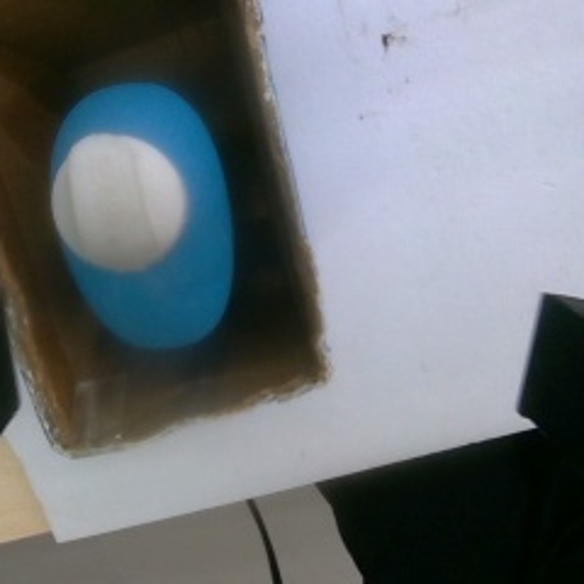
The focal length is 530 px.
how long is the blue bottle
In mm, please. 81mm.
